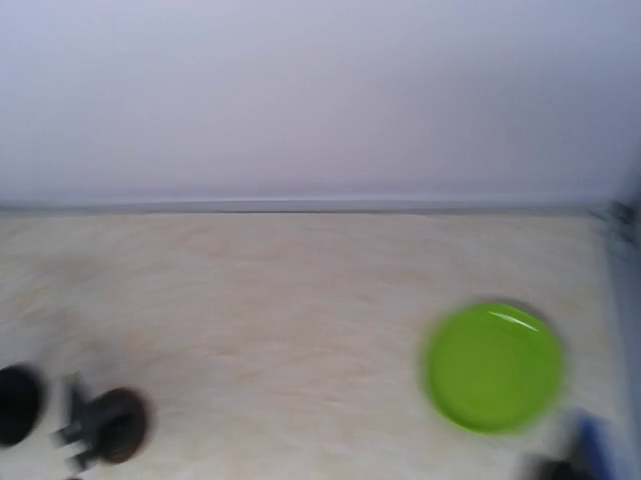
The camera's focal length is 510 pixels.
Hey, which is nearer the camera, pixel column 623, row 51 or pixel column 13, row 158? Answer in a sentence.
For pixel column 623, row 51 versus pixel column 13, row 158, closer to the camera is pixel column 623, row 51.
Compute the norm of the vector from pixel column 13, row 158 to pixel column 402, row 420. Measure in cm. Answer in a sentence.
Measured point to point, pixel column 13, row 158 and pixel column 402, row 420 are 71.0 cm apart.
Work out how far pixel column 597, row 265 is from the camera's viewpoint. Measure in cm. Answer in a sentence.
From the viewpoint of this photo, pixel column 597, row 265 is 57.8 cm away.
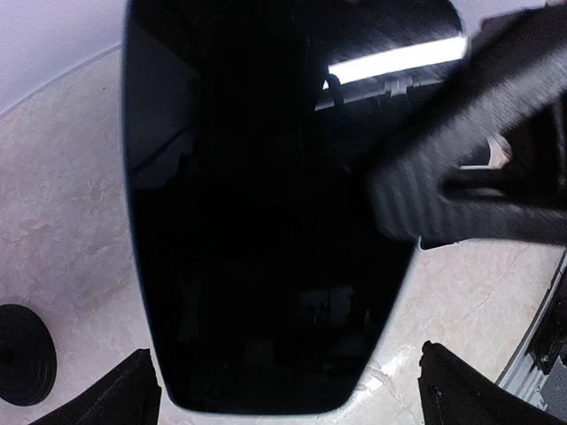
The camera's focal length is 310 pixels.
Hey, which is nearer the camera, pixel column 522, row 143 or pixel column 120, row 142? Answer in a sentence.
For pixel column 522, row 143 versus pixel column 120, row 142, closer to the camera is pixel column 522, row 143.
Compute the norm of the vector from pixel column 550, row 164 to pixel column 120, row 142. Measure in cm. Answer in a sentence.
Measured point to point, pixel column 550, row 164 and pixel column 120, row 142 are 39.1 cm apart.
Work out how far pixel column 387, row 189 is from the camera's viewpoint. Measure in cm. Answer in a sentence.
From the viewpoint of this photo, pixel column 387, row 189 is 6.3 cm away.
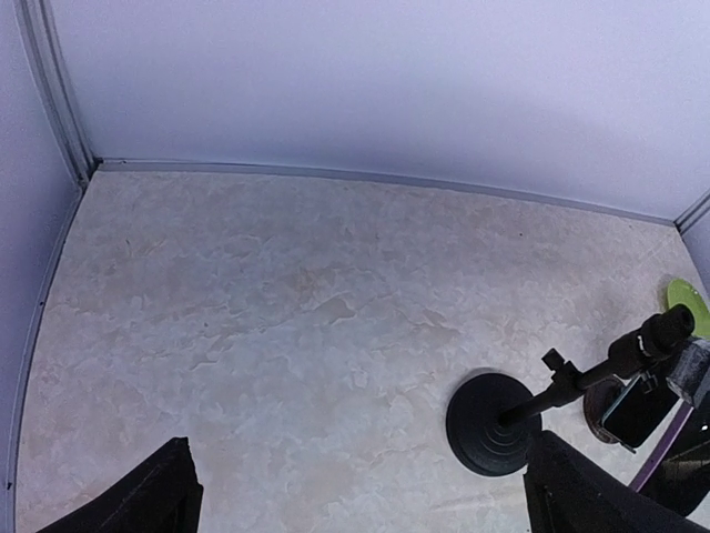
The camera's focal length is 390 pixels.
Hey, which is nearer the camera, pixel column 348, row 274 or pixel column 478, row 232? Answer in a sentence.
For pixel column 348, row 274 versus pixel column 478, row 232, closer to the camera is pixel column 348, row 274.
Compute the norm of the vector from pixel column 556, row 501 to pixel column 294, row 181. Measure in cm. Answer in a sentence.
Measured point to point, pixel column 556, row 501 and pixel column 294, row 181 are 47.6 cm apart.
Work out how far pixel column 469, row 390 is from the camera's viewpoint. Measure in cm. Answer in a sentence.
From the viewpoint of this photo, pixel column 469, row 390 is 38.1 cm away.
